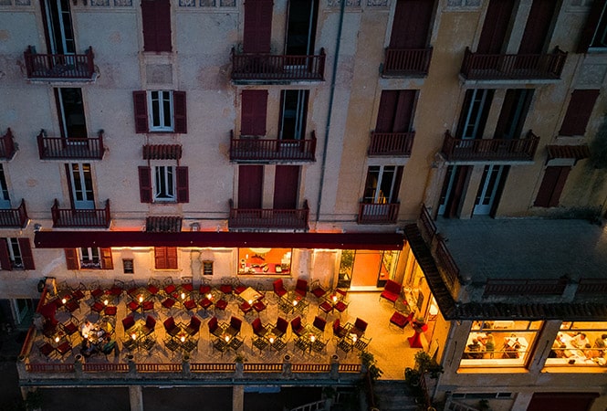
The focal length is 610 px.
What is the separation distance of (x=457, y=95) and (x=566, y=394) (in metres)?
16.9

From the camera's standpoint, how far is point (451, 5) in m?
27.6

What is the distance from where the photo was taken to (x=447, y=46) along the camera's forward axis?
28.5 metres

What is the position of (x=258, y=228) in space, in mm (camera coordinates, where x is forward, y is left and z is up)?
(32250, 2376, -1236)

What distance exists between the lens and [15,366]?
34.5 meters

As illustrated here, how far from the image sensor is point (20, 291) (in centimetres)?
3453

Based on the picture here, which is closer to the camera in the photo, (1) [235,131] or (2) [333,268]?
(1) [235,131]

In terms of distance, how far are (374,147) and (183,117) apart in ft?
31.7

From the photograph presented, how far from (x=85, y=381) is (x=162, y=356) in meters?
3.90

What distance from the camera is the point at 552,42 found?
94.1ft

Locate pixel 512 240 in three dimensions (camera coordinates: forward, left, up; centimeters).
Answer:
(3216, -1107, -186)

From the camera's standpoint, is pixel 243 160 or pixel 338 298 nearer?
pixel 243 160

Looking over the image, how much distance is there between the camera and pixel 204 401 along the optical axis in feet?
111

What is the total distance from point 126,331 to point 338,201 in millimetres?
13444

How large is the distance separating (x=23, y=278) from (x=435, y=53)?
83.3 feet

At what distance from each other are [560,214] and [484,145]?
702 cm

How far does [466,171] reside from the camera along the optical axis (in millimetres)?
32188

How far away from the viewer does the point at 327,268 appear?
35.8m

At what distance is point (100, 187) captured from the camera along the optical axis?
31.5m

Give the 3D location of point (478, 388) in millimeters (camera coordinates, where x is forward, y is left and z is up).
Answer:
(31703, -9151, -9556)
